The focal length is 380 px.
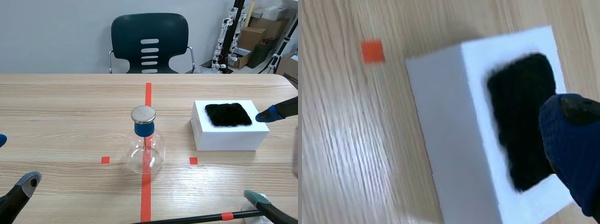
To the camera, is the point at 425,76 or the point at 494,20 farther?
the point at 494,20

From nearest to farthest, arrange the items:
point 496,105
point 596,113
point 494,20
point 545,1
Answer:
point 596,113 → point 496,105 → point 494,20 → point 545,1

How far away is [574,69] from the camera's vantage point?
0.484 meters

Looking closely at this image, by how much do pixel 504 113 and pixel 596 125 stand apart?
195mm

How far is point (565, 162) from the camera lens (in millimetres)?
102

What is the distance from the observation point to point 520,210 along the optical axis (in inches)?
11.63

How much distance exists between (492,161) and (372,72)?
0.121m

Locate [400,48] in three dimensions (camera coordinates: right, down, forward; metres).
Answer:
(-0.044, -0.056, 0.329)

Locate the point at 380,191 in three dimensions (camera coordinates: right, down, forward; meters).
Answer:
(-0.059, 0.066, 0.312)

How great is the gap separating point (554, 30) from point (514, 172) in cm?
23.8

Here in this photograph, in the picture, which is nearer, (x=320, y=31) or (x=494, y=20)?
(x=320, y=31)

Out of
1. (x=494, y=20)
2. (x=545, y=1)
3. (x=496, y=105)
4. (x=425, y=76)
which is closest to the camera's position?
(x=496, y=105)

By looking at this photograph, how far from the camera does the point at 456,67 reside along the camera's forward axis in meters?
0.277

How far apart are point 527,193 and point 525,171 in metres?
0.019

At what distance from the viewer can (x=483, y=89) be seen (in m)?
0.280

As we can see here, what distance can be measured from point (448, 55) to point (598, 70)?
30.7 centimetres

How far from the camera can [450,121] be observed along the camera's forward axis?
0.301 meters

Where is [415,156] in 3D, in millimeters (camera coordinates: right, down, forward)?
(-32, 39, 334)

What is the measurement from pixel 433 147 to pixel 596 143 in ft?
0.799

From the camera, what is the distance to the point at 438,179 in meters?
0.337

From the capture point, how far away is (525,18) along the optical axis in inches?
17.00

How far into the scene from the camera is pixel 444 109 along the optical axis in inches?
11.91

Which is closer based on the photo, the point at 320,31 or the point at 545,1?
the point at 320,31
